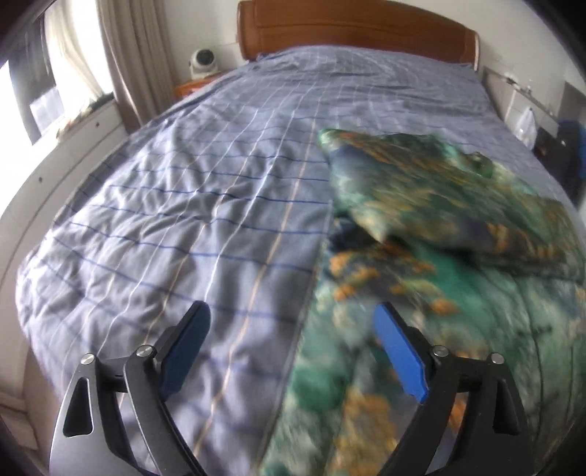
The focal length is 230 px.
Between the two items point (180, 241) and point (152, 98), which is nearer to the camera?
point (180, 241)

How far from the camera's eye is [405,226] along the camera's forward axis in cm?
17.0

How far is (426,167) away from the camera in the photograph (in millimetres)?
224

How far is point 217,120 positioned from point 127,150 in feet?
0.92

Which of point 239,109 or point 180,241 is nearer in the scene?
point 180,241

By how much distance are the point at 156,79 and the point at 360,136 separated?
199.1 cm

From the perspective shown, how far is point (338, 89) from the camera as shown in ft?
2.04

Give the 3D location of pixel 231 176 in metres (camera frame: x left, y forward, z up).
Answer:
(0.091, 0.328, 0.101)

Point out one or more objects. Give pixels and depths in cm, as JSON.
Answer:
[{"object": "bed", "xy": [182, 182], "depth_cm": 32.3}]

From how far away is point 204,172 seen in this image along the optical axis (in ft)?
1.11

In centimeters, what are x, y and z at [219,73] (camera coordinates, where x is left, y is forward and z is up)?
(57.2, 137.7, 136.6)

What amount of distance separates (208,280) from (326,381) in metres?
0.15

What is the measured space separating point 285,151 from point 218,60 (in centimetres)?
182.4

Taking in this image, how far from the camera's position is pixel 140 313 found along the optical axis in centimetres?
19.6

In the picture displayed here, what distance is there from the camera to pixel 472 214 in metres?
0.17

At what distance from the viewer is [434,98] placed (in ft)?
2.25

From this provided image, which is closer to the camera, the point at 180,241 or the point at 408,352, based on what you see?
the point at 408,352

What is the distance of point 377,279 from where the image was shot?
18.5cm
